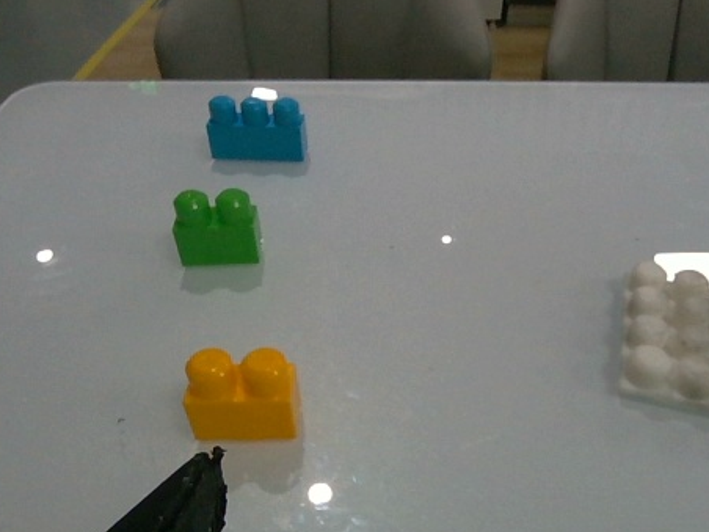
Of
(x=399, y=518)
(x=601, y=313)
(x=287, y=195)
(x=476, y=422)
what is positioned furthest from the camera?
(x=287, y=195)

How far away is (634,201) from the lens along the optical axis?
59.9cm

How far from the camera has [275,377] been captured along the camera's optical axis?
1.177ft

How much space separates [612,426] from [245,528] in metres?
0.23

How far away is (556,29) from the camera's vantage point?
2.979 feet

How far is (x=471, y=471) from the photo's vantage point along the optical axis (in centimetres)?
36.5

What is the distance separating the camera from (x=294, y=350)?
45.1 centimetres

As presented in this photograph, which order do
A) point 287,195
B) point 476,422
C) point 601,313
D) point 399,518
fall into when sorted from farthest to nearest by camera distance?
point 287,195, point 601,313, point 476,422, point 399,518

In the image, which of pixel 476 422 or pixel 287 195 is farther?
pixel 287 195

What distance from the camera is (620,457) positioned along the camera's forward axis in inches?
14.39

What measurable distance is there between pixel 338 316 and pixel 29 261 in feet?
0.90

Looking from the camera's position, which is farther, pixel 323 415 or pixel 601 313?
pixel 601 313

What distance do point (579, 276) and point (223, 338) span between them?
28.8cm

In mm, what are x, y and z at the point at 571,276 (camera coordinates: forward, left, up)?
(507, -180, -9)

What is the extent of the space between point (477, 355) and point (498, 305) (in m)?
0.06

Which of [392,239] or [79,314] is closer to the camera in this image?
[79,314]

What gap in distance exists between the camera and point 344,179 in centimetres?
64.2

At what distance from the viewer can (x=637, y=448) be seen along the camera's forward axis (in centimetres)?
37.0

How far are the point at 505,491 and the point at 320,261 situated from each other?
0.26 meters

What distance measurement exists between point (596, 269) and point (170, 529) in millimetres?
490

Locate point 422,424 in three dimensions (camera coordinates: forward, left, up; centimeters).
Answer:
(39.5, -4.4, -10.2)

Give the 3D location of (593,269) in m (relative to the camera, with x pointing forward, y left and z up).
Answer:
(0.514, -0.201, -0.003)

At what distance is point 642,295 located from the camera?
0.45 meters
